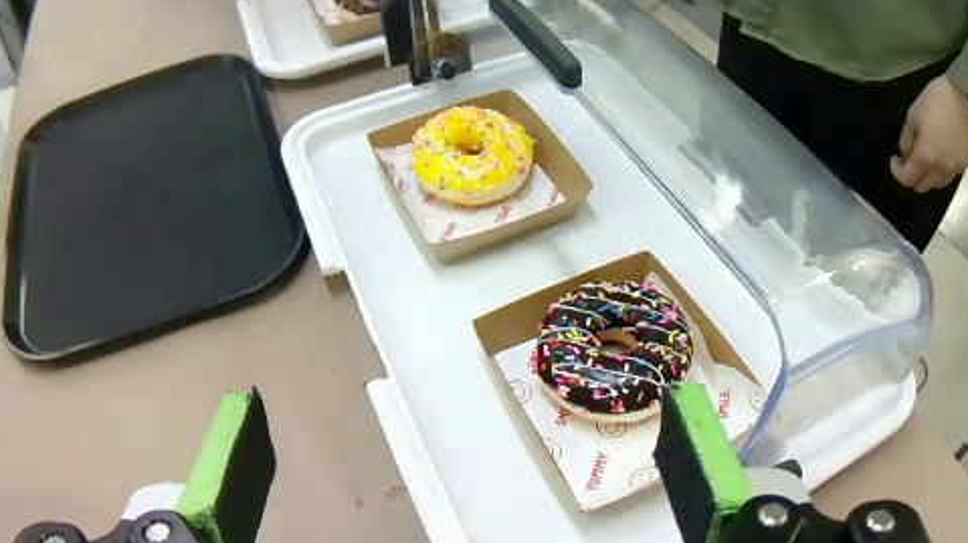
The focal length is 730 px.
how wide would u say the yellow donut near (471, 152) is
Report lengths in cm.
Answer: It measures about 9.0cm.
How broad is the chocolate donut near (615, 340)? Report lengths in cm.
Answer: 9.4cm wide.
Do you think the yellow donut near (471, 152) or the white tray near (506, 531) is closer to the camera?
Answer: The white tray is nearer.
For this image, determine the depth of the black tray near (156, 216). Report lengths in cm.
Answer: It's 56.6cm away.
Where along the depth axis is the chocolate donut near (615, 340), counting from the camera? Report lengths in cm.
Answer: About 41.4cm from the camera.
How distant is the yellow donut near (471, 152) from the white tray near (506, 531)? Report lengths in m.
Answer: Estimated: 0.293m.
